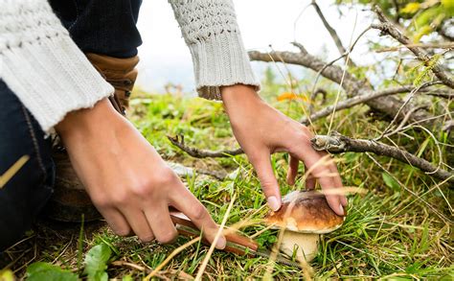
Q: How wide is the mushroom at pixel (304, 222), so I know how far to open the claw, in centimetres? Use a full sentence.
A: The span of the mushroom at pixel (304, 222) from edge to edge is 7.5 centimetres.
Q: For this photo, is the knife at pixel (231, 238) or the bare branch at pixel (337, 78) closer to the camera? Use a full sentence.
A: Of the knife at pixel (231, 238) and the bare branch at pixel (337, 78), the shallower in depth is the knife.
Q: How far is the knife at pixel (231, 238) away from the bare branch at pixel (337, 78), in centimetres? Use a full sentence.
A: The vector from the knife at pixel (231, 238) to the bare branch at pixel (337, 78) has a length of 42.7 centimetres.
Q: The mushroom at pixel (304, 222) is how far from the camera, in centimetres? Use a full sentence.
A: The estimated depth of the mushroom at pixel (304, 222) from the camera is 64.7 centimetres.
